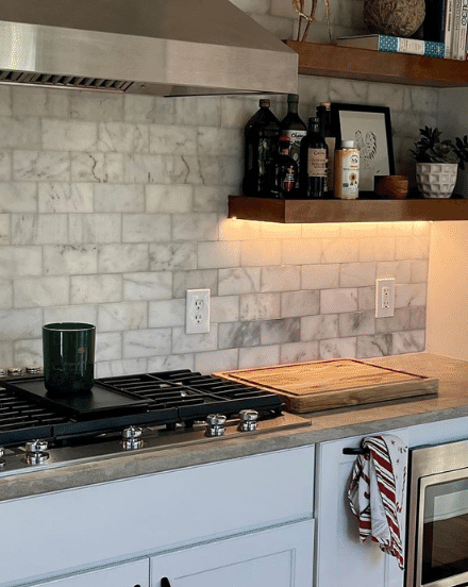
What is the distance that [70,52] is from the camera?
2.18 meters

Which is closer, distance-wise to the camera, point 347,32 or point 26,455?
point 26,455

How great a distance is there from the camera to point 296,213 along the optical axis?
2941mm

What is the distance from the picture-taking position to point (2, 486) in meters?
2.08

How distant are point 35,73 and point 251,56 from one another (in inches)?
19.2

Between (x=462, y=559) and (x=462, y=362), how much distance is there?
2.64 ft

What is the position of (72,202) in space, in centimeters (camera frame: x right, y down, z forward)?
(-42, -24, 286)

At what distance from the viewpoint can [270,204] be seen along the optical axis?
9.67 ft

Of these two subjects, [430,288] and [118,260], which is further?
[430,288]

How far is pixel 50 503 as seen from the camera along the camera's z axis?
2.16m

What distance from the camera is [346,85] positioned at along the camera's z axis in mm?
3369

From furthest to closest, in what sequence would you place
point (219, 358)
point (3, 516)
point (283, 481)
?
1. point (219, 358)
2. point (283, 481)
3. point (3, 516)

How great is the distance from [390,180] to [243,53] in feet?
3.14

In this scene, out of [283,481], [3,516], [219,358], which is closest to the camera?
[3,516]

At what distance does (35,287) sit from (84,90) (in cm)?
52

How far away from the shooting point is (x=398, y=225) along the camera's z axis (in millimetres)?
3556

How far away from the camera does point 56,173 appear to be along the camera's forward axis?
2823mm

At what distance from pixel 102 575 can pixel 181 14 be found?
4.04ft

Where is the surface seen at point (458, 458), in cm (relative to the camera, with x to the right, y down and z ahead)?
(61, 45, 285)

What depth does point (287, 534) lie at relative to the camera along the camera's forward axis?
2541mm

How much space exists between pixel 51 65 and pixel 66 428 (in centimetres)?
77

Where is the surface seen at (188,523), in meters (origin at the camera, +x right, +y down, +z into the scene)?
(-0.10, 0.51, 2.37)

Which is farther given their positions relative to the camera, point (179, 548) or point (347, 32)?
point (347, 32)
